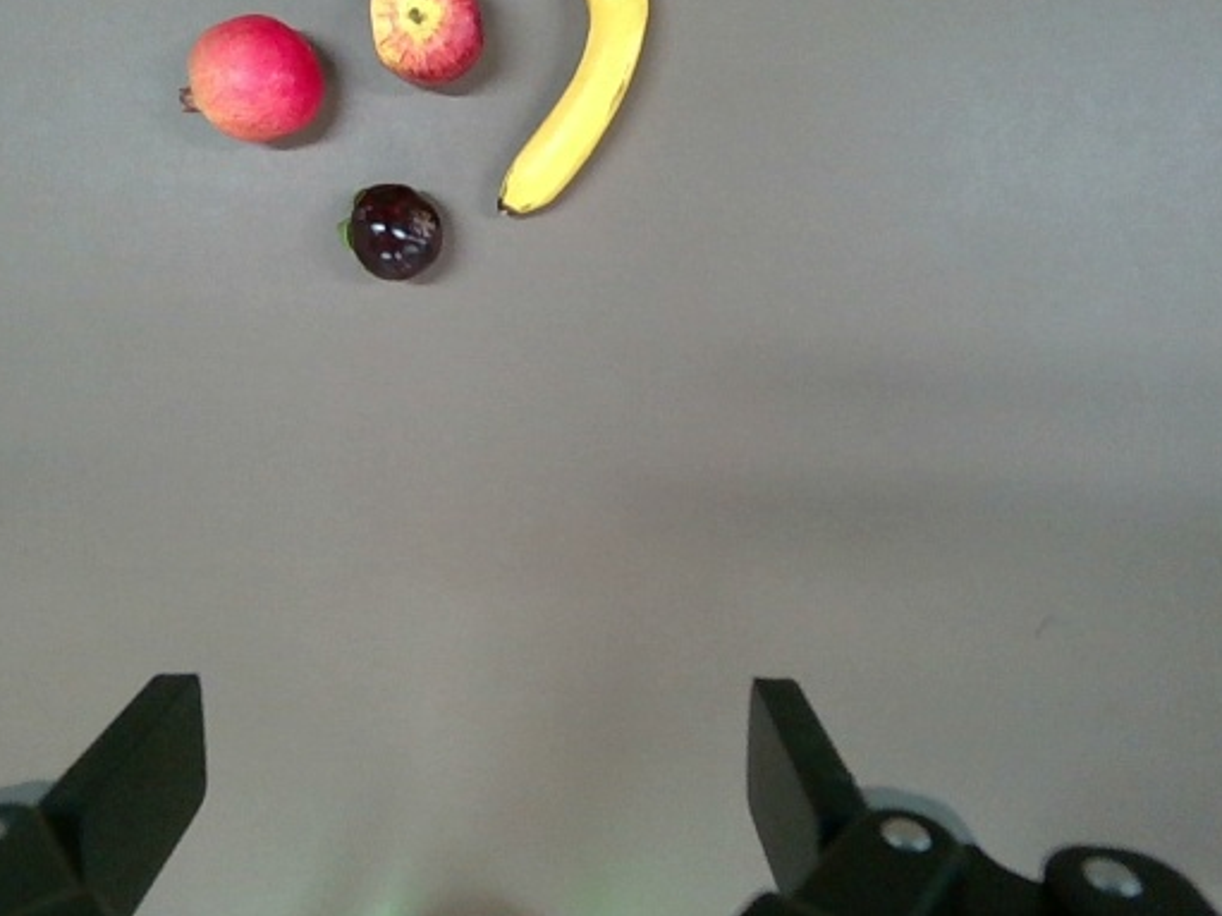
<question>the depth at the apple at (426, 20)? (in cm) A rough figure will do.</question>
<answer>~54 centimeters.</answer>
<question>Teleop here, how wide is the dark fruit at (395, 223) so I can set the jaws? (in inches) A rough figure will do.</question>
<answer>~2 inches.</answer>
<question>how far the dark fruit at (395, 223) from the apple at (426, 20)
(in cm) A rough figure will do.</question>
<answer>~12 centimeters.</answer>
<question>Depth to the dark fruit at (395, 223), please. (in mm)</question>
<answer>~568 millimeters.</answer>
